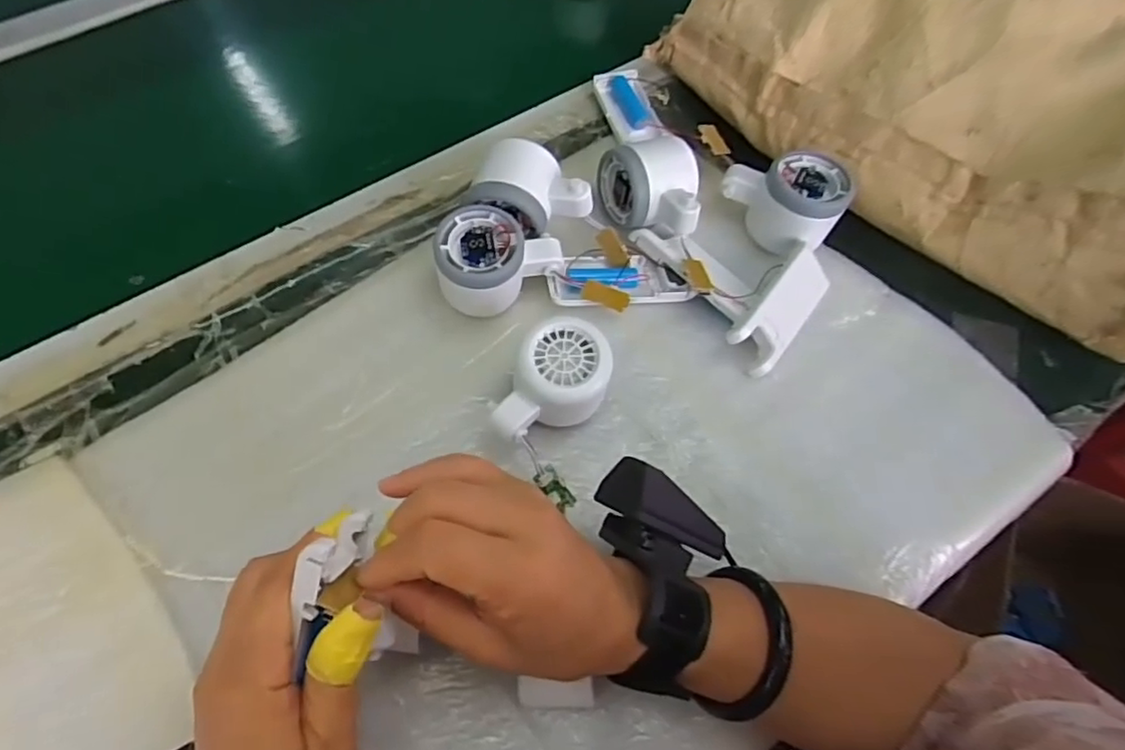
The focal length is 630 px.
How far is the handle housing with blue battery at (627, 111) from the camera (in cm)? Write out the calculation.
Edges: (610, 71), (642, 140)
Real size ≈ 6.3 cm
Apparent size = sqrt((642 - 610)^2 + (140 - 71)^2) = 76 px
Depth = focal length * real size / apparent size = 630 * 6.3 / 76 = 52.2 cm
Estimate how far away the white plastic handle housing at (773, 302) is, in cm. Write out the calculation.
Edges: (825, 274), (748, 373)
Real size ≈ 8.5 cm
Apparent size = sqrt((825 - 748)^2 + (373 - 274)^2) = 125 px
Depth = focal length * real size / apparent size = 630 * 8.5 / 125 = 42.8 cm
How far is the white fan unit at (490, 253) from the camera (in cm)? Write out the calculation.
Edges: (433, 260), (564, 260)
Real size ≈ 8.7 cm
Apparent size = 564 - 433 = 131 px
Depth = focal length * real size / apparent size = 630 * 8.7 / 131 = 41.8 cm
